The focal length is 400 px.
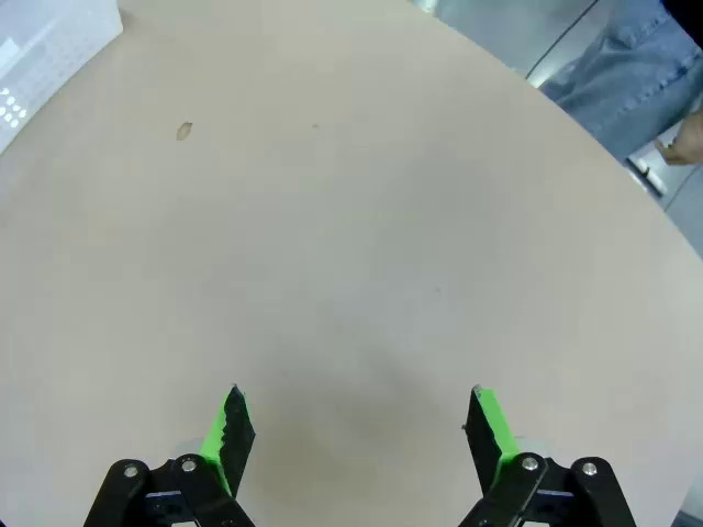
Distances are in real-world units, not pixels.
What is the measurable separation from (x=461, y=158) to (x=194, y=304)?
217 mm

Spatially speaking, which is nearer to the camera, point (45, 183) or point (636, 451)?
point (45, 183)

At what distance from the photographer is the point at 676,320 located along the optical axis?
0.295m

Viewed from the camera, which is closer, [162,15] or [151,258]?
[151,258]

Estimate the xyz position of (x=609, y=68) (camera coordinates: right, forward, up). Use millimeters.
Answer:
(384, 452, 313)

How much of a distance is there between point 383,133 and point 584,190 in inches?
7.14

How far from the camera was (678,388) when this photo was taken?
0.283 m

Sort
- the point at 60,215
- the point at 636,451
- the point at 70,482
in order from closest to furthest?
1. the point at 70,482
2. the point at 60,215
3. the point at 636,451

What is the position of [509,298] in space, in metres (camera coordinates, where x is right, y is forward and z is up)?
(0.112, 0.272, -0.015)

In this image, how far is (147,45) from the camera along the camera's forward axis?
271 millimetres

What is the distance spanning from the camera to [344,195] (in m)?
0.268

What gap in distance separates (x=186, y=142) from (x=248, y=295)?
0.122 meters

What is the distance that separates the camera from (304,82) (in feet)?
0.922

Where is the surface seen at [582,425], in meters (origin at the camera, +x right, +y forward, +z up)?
(0.180, 0.262, -0.116)

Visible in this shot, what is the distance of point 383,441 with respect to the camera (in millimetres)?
242

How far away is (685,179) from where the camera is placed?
51.09 inches

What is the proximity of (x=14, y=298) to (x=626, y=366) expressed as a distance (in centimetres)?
49.0

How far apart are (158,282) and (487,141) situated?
26.4 cm

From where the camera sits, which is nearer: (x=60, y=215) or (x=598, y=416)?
(x=60, y=215)

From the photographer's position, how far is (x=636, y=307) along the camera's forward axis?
28.8 centimetres

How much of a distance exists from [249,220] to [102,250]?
0.354 ft

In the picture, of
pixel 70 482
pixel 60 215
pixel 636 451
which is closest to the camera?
pixel 70 482

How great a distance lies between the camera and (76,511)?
0.659ft
